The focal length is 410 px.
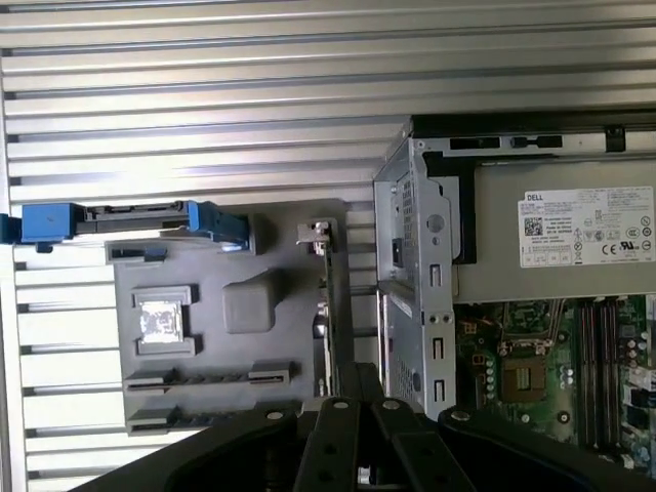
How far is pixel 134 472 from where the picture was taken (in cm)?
8.1

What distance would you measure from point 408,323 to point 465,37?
28.8 cm

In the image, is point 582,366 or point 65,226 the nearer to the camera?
point 65,226

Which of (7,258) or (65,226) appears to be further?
(7,258)

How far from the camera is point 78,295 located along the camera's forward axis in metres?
0.378

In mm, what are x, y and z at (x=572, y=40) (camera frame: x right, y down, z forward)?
(227, -196, 373)

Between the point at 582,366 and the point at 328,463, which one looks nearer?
the point at 328,463

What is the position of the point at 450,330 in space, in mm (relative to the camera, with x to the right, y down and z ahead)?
(63, 41, 209)

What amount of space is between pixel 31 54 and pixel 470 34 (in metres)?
0.413

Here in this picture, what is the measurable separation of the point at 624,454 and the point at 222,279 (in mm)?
398

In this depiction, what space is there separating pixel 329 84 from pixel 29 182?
297mm

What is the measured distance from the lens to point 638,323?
1.214 ft

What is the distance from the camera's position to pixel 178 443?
9.1 centimetres

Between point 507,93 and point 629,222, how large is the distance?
0.653 feet

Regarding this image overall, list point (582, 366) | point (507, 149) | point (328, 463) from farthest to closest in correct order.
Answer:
point (582, 366) > point (507, 149) > point (328, 463)

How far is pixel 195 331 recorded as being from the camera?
1.220 feet

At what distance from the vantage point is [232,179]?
37.8cm

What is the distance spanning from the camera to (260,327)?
236 millimetres

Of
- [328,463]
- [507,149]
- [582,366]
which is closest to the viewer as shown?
[328,463]

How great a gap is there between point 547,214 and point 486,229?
0.036m

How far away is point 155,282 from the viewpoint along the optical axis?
37.0 centimetres

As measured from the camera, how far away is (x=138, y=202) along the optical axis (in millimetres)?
378

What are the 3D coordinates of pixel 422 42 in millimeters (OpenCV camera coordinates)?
(88, -194, 375)
